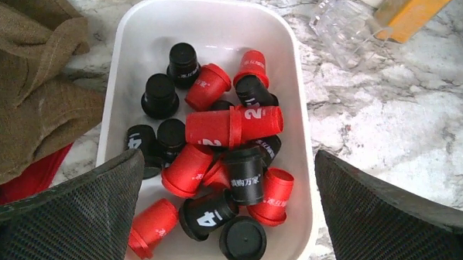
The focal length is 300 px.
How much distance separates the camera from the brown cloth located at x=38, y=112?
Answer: Approximately 250 mm
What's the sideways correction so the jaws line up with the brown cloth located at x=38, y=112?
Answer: Left 155 mm
